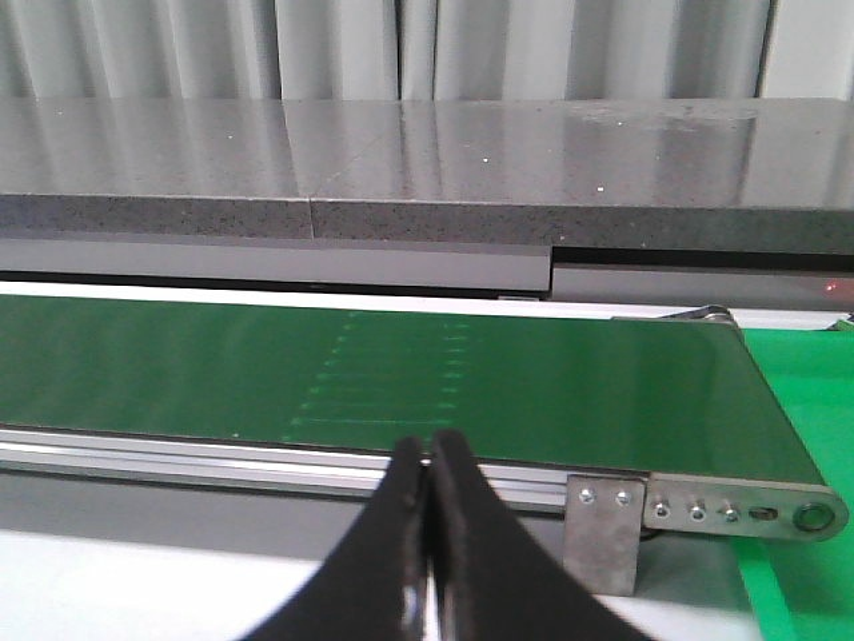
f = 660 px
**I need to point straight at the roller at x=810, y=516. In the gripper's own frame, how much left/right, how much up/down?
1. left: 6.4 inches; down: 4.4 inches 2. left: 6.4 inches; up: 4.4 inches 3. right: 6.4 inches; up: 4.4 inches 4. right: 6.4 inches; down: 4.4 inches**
4

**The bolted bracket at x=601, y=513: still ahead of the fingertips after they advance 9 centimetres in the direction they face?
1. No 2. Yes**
2

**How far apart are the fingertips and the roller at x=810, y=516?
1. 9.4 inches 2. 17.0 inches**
1

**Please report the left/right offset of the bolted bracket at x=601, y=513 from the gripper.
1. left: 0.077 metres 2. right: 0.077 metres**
2

